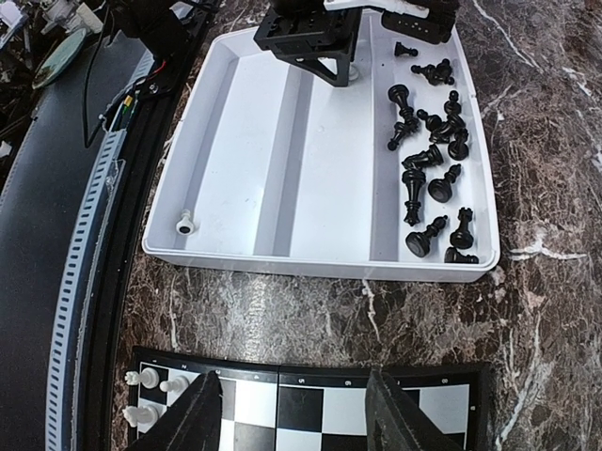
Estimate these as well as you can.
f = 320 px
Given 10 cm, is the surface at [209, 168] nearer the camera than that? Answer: No.
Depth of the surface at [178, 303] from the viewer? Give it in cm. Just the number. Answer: 27.0
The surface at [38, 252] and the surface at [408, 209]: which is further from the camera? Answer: surface at [38, 252]
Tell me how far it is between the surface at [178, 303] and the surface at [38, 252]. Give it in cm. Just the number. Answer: 28.8
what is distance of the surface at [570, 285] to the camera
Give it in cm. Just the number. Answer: 17.5
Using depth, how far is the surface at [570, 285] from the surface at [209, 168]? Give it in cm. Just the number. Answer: 33.4
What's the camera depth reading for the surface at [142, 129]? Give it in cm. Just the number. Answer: 37.6
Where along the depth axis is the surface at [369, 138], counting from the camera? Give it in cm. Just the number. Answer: 26.4
